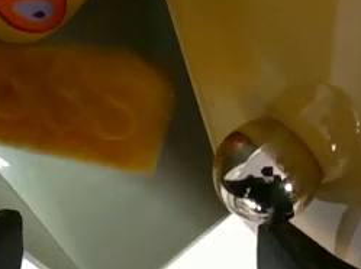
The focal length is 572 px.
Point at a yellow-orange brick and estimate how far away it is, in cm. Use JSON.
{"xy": [66, 104], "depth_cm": 16.6}
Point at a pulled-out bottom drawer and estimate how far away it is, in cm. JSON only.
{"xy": [118, 222], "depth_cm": 22.9}
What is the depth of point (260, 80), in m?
0.12
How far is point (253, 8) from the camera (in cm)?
10.5
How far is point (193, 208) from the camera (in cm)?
23.1
